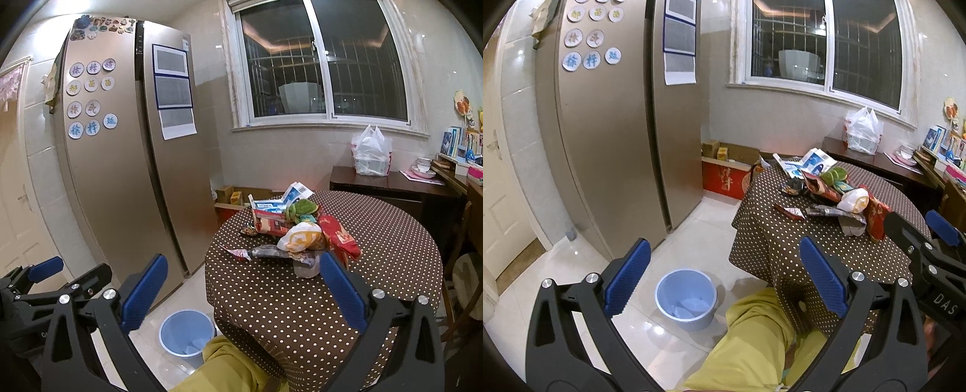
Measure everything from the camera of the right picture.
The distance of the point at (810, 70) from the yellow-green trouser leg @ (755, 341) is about 172 cm.
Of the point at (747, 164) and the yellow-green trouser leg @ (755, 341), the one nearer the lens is the yellow-green trouser leg @ (755, 341).
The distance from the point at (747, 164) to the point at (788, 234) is 138 cm.
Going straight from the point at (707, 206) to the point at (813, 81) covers 140 cm.
